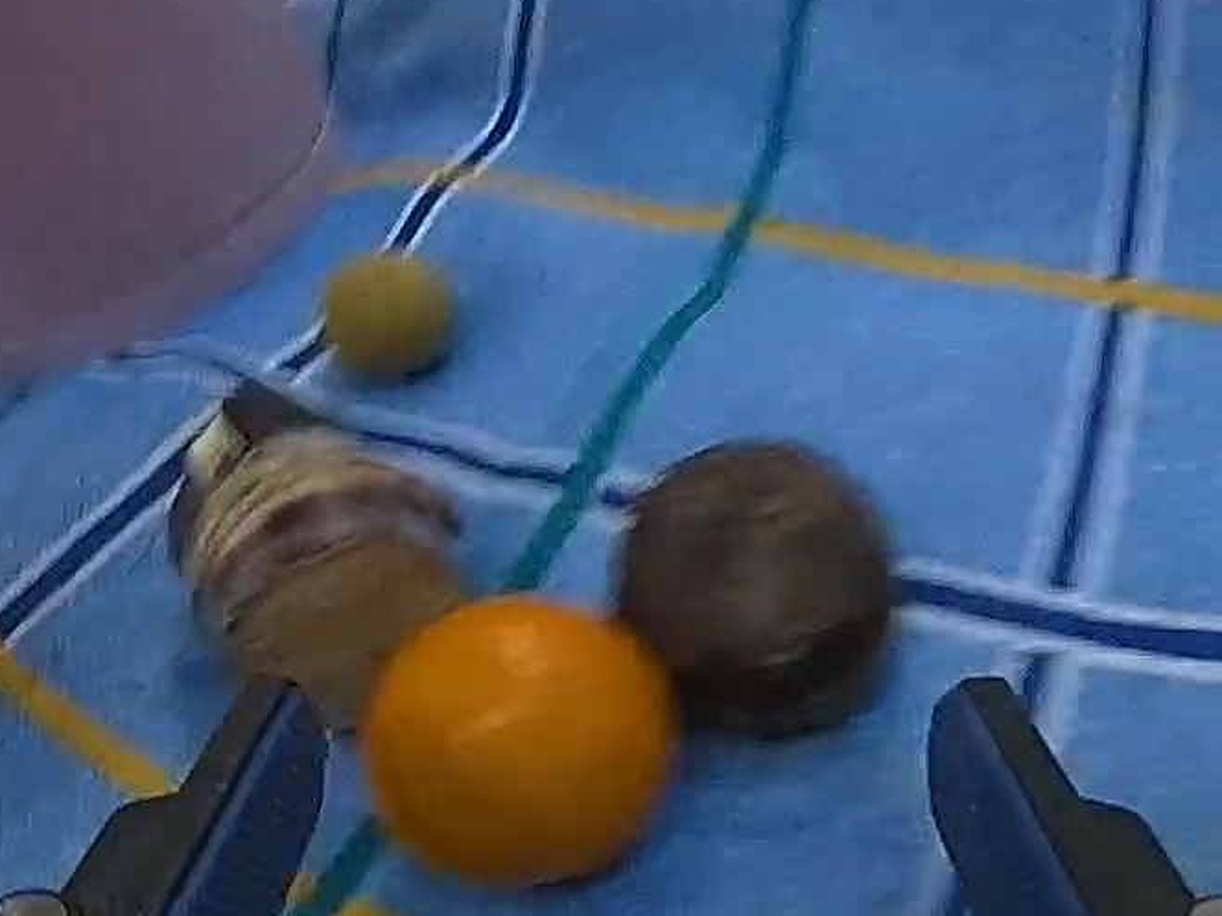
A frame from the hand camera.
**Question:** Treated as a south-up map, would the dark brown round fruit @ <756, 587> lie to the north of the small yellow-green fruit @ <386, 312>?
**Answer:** yes

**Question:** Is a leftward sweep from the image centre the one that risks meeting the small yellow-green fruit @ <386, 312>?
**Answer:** yes

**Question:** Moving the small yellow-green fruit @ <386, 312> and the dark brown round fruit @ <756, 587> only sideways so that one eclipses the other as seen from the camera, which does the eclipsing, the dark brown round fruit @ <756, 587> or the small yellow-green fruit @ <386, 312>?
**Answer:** the dark brown round fruit

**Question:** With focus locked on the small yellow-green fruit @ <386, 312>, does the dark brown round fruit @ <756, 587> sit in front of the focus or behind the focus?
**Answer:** in front of the focus

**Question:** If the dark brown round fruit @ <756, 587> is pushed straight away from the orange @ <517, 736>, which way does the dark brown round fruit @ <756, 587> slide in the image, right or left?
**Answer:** right

